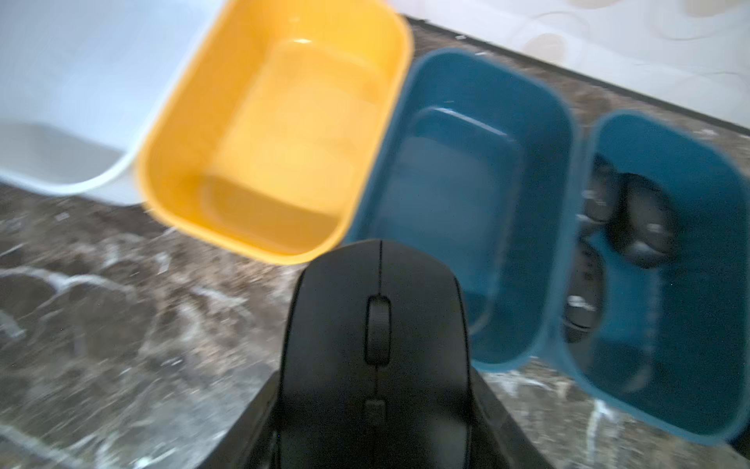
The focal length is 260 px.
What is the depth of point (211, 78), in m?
0.231
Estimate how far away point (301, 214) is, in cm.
25.9
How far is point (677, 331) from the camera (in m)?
0.254
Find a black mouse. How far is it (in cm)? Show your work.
Position in the image: (376, 393)
Endpoints: (282, 354), (468, 354)
Span in the image = 468 - 282 = 186 px
Actual span ≈ 5.2 cm
Distance from the camera = focal length × actual span / span in the image = 260 × 5.2 / 186 = 7.3 cm
